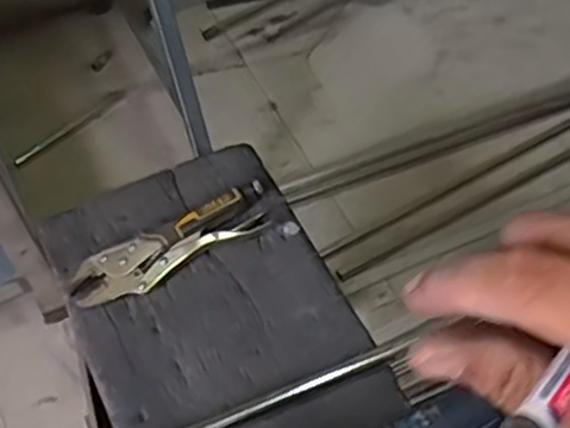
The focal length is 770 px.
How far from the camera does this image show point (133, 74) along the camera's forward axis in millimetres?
1491

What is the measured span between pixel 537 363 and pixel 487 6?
1362mm

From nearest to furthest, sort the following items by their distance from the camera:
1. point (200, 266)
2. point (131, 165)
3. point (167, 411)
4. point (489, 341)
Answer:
point (489, 341)
point (167, 411)
point (200, 266)
point (131, 165)

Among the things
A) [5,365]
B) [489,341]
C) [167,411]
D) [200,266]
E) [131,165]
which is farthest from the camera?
[131,165]

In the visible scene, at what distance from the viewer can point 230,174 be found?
84.2 cm

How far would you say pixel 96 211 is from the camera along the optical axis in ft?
2.701

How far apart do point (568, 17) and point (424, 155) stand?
1.362 feet

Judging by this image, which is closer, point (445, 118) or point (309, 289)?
point (309, 289)

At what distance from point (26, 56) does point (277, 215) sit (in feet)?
2.679

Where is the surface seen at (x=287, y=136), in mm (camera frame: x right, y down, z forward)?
(4, -140, 1394)

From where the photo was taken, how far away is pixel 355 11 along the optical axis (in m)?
1.589

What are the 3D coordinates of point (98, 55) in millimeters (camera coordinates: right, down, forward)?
(-352, -298, 1463)

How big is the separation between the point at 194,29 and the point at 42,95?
31.3 cm

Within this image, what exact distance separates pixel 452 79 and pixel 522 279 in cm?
126.3

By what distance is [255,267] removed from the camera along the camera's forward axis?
79.1 centimetres

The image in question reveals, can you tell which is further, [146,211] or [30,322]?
[30,322]

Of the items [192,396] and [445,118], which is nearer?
[192,396]

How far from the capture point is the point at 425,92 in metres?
1.442

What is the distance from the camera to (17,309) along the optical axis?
3.931 ft

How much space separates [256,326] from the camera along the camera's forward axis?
75.2cm

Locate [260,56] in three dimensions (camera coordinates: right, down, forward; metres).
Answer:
(-0.048, -0.305, 1.494)

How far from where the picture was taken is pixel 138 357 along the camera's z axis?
29.00 inches

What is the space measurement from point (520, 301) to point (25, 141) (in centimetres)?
135.2
